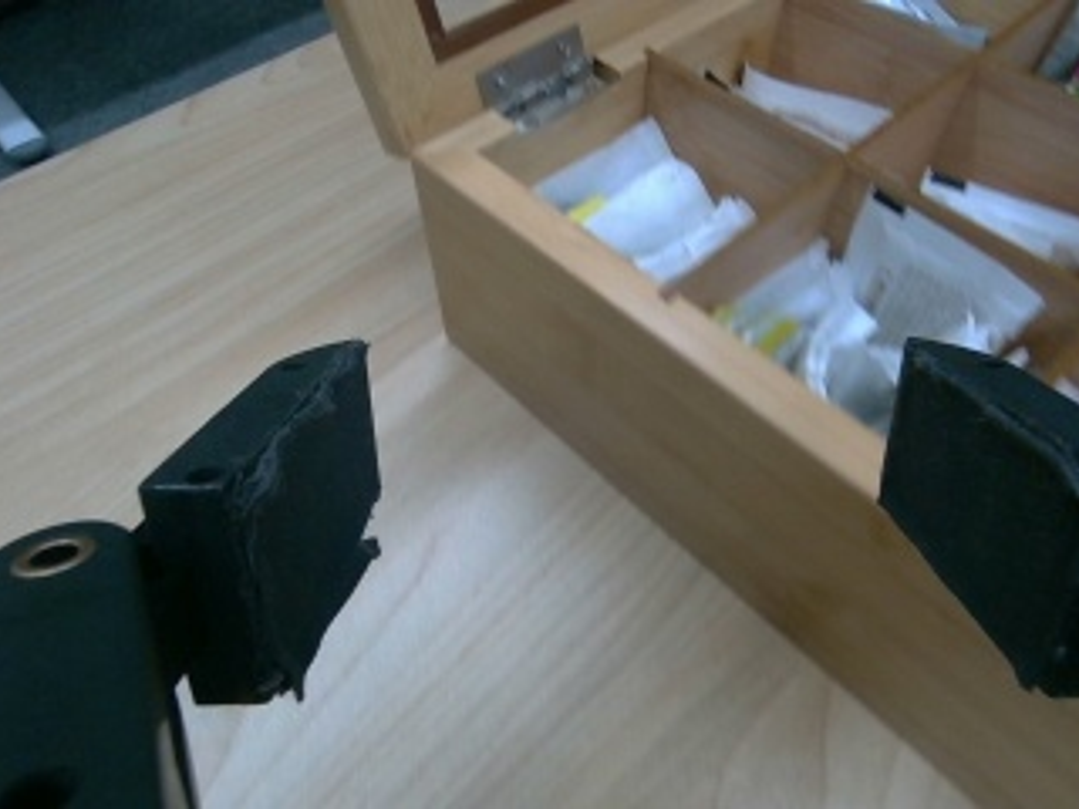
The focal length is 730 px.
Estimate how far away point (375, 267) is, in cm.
26.6
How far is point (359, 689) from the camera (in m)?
0.182
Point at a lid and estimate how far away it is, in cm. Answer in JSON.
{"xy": [416, 62], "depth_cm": 18.1}
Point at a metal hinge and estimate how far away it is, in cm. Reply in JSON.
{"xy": [541, 79], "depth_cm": 20.6}
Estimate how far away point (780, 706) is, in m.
0.181
